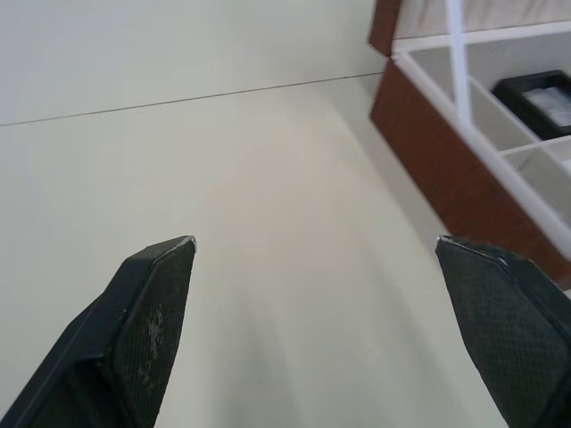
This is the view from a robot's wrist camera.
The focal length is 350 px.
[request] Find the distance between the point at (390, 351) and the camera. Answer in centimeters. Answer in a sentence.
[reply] The point at (390, 351) is at a depth of 16.7 cm.
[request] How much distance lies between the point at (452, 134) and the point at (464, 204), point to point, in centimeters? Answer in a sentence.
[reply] The distance from the point at (452, 134) to the point at (464, 204) is 4.0 cm.
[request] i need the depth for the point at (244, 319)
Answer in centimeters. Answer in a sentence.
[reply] The z-distance from the camera to the point at (244, 319) is 17.2 cm.
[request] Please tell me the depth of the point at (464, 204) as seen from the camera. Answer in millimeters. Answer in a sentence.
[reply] The camera is separated from the point at (464, 204) by 198 mm.
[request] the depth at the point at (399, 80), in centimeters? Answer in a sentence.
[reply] The range from the camera to the point at (399, 80) is 22.9 cm.
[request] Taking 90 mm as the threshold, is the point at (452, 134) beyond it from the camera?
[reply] yes
